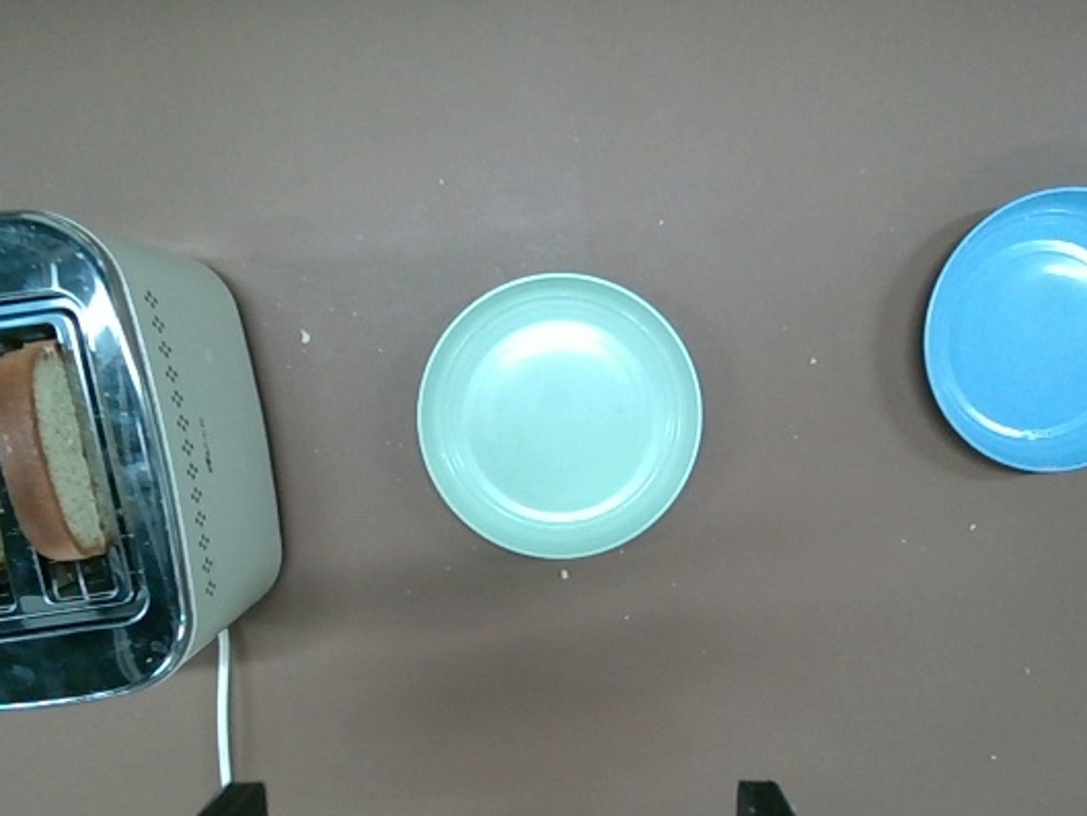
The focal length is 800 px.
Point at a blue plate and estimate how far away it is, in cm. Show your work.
Location: (1063, 309)
Opposite edges: (1061, 188), (1061, 469)
Apparent size = 469 - 188 = 281 px
Real size: about 19.7 cm
Depth = focal length * real size / apparent size = 800 * 19.7 / 281 = 56.1 cm
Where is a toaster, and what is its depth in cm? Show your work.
Location: (29, 634)
Opposite edges: (86, 229), (86, 699)
Apparent size = 699 - 229 = 470 px
Real size: about 23.9 cm
Depth = focal length * real size / apparent size = 800 * 23.9 / 470 = 40.7 cm
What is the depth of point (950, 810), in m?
0.639
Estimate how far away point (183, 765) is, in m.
0.610
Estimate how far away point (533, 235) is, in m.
0.557
